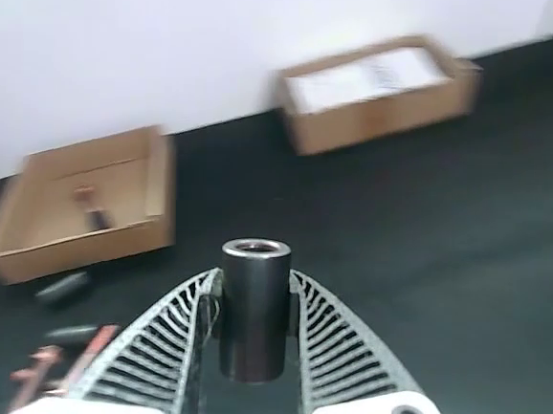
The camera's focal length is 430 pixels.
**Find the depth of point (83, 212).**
17.8 in.

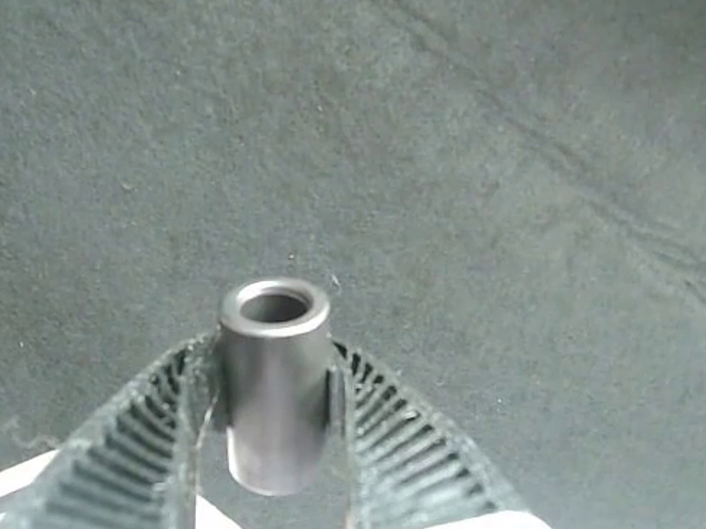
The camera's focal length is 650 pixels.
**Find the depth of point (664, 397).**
12.4 in.

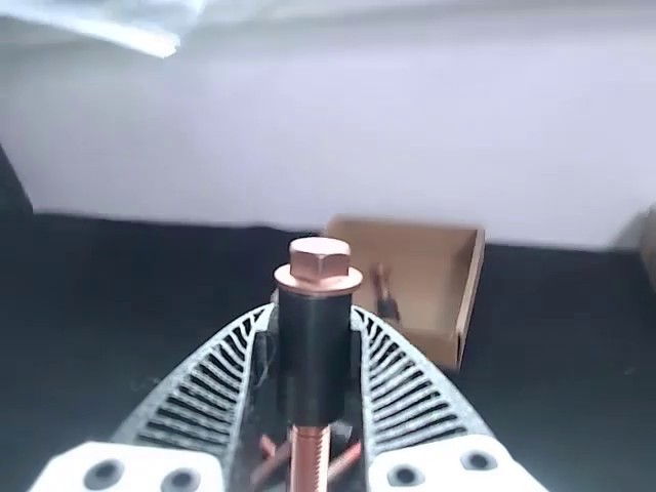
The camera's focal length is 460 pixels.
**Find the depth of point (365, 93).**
17.7 in.

